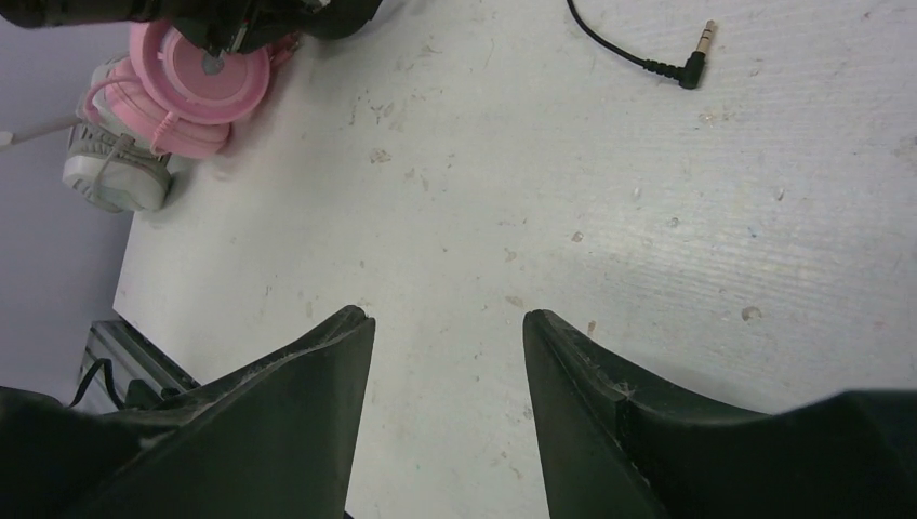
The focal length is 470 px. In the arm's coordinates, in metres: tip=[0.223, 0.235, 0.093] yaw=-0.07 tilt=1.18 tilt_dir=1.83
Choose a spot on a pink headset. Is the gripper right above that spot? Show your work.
Pink headset: at (176, 105)
Going straight down, the gripper lands at: (569, 327)
Error right in the picture: about -0.292 m
Error up in the picture: about 0.182 m
Picture right, in the arm's axes = (cos(yaw), sin(yaw)) = (cos(-0.07), sin(-0.07)) = (0.998, -0.070)
Picture up, in the arm's axes = (-sin(yaw), cos(yaw)) = (0.070, 0.998)
Move = error right * picture right + error up * picture up = -0.292 * (0.998, -0.070) + 0.182 * (0.070, 0.998) = (-0.279, 0.202) m
Target = tip + move = (0.223, 0.235) + (-0.279, 0.202) = (-0.056, 0.437) m
Distance to move = sqrt((-0.279)^2 + 0.202^2) = 0.344 m
Lined up (within 0.02 m)? 0.344 >= 0.02, so no
